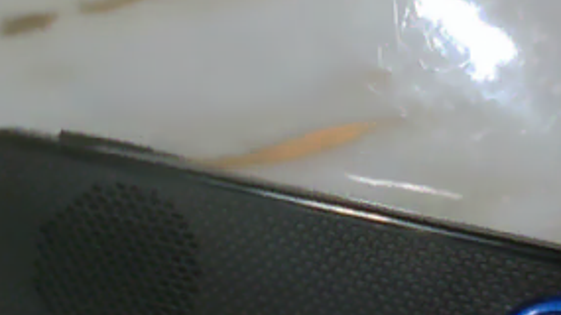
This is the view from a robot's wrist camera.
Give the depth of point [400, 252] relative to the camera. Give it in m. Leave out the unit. 0.207
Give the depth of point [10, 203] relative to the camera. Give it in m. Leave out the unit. 0.238
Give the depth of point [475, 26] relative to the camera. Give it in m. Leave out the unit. 0.273
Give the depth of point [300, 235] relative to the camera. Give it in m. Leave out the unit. 0.219
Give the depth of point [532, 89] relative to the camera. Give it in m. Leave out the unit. 0.268
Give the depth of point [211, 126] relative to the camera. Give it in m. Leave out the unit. 0.297
